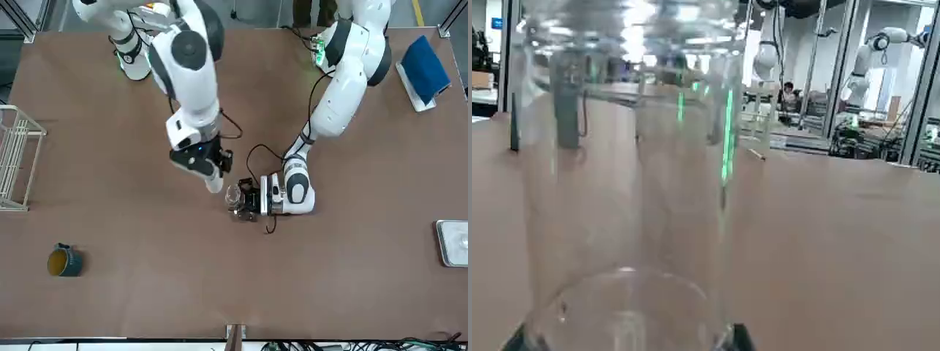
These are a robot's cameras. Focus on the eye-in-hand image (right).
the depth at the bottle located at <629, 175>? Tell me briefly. Looks like 11.3cm.
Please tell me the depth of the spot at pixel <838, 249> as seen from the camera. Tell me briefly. That's 48.2cm.
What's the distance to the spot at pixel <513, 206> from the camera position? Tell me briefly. That's 46.2cm.
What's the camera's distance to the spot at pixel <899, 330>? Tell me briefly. Looks like 32.0cm.
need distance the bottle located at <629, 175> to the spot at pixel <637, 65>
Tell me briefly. Around 2.7cm, point to point.
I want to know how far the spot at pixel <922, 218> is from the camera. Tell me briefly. Looks like 69.2cm.
